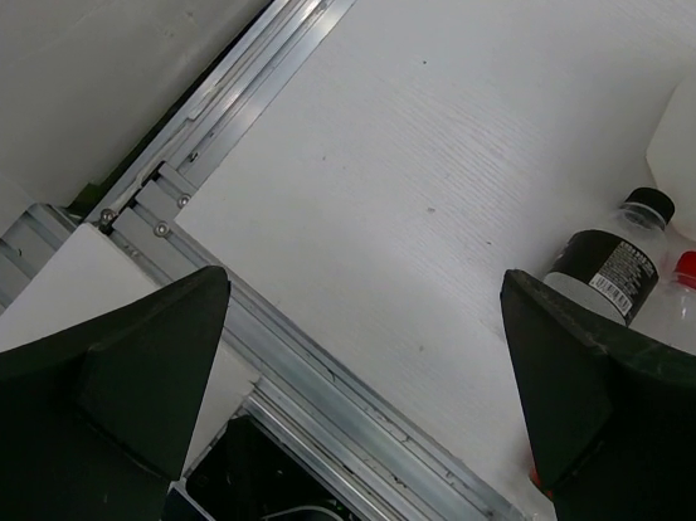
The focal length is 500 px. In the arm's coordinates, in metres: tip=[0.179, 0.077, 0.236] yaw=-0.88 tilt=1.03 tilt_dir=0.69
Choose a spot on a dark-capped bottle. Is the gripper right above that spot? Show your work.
Dark-capped bottle: at (609, 257)
Where the gripper would land: (376, 288)
Gap right in the image ≈ 0.150 m
Gap up in the image ≈ 0.019 m
Image right, in the arm's axes = (cos(yaw), sin(yaw)) = (cos(-0.88), sin(-0.88)) = (0.637, -0.771)
Image up, in the arm's axes = (-sin(yaw), cos(yaw)) = (0.771, 0.637)
Move = gap right × image right + gap up × image up = 0.150 × (0.637, -0.771) + 0.019 × (0.771, 0.637) = (0.110, -0.104) m
Target = tip + move = (0.179, 0.077) + (0.110, -0.104) = (0.289, -0.027) m
Distance to move = √(0.110² + (-0.104)²) = 0.151 m
Lined up (within 0.02 m)? 0.151 ≥ 0.02, so no
